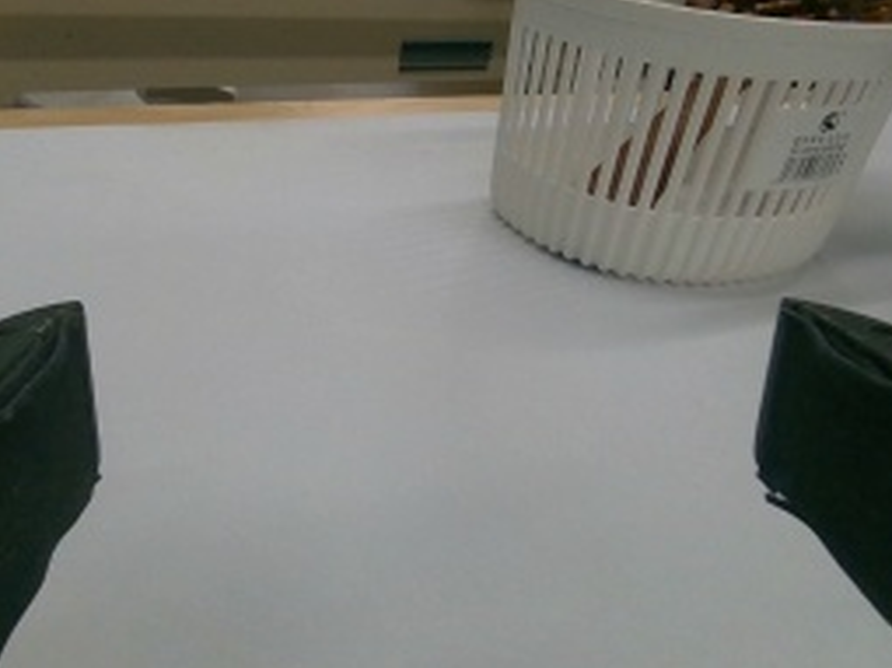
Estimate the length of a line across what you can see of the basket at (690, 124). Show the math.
Physical size ≈ 14.2 cm
Edge pixels: (512, 33), (856, 181)
Apparent size = sqrt((856 - 512)^2 + (181 - 33)^2) = 374 px
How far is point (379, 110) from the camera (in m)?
0.477
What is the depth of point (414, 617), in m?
0.159
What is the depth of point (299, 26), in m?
1.466
